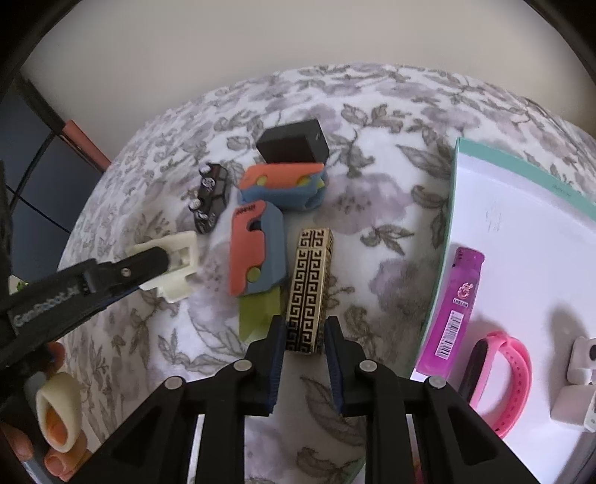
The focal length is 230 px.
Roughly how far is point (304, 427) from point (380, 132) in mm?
248

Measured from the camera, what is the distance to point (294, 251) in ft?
0.540

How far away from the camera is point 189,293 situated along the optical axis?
16.4 cm

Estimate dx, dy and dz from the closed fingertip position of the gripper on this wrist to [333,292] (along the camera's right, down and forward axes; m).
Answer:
(0.019, -0.017, 0.015)

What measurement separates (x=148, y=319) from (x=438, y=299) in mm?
244

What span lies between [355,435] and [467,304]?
3.92 inches

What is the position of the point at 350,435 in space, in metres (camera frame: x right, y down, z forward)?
(0.028, 0.103, 0.105)

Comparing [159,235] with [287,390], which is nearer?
[287,390]

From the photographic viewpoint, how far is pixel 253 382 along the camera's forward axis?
74 mm

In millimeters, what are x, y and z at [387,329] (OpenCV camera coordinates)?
(51, 40, 125)

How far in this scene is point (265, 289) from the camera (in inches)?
5.43

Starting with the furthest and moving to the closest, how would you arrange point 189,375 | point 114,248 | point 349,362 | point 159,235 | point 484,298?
point 114,248, point 159,235, point 189,375, point 484,298, point 349,362

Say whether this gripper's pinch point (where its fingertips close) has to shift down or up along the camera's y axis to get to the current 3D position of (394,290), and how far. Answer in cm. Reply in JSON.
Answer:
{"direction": "up", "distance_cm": 1.9}

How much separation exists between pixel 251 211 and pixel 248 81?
1.286 ft

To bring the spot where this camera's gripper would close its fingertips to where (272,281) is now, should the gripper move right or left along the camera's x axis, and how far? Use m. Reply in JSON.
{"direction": "left", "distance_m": 0.019}

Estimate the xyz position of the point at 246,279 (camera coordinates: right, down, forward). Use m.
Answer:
(-0.036, 0.011, 0.144)

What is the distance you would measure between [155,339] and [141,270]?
0.323 feet

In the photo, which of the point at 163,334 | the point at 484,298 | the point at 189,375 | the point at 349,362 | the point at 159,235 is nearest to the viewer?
the point at 349,362

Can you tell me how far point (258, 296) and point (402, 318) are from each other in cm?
9.0

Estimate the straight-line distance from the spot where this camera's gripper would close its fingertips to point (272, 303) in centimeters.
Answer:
2.4

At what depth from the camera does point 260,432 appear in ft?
0.392

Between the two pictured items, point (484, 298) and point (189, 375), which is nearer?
point (484, 298)

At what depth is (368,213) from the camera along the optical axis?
158mm

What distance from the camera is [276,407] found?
12.5cm

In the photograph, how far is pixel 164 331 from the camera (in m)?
0.173

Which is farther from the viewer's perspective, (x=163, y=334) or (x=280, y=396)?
(x=163, y=334)

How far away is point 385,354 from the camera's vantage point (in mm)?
120
